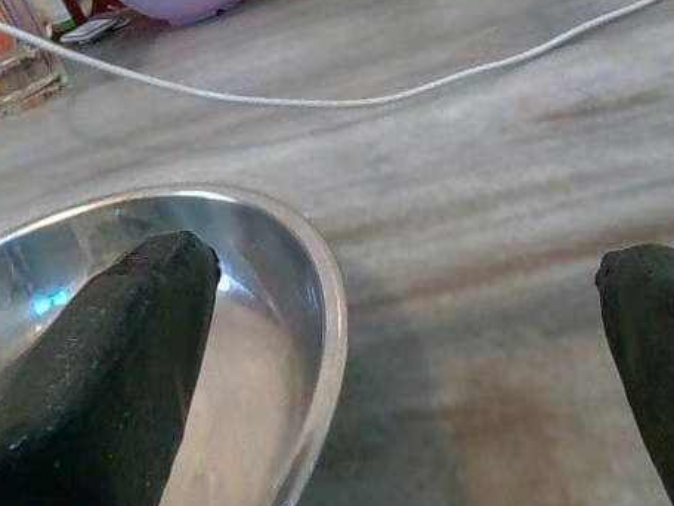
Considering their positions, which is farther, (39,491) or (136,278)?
(136,278)

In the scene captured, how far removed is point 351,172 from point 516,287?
0.08m

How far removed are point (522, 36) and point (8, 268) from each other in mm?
213

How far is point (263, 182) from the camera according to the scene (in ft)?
0.71

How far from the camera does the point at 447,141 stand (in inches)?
8.06

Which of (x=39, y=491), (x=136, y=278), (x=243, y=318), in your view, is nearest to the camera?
(x=39, y=491)

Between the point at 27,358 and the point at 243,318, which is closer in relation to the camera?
the point at 27,358

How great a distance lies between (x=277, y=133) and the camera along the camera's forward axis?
0.25m

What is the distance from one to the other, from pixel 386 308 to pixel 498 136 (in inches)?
3.24

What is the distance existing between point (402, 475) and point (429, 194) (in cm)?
9.2

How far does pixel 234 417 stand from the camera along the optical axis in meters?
0.14

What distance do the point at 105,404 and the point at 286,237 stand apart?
9.6cm

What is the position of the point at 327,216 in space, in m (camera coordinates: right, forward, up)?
(-0.003, 0.187, 0.011)

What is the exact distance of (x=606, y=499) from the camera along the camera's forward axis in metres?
0.10

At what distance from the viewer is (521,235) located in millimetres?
158

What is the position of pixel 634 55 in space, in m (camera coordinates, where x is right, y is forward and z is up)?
(0.109, 0.212, 0.072)

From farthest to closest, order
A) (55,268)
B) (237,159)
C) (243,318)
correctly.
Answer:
(237,159) → (55,268) → (243,318)

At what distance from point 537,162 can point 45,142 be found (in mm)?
263

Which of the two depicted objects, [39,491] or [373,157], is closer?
[39,491]

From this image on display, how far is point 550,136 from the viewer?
18.9 cm

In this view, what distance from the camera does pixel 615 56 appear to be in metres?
0.21

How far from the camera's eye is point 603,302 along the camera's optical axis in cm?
10.3

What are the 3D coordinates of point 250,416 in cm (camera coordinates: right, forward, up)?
(-1.9, 13.8, -3.7)
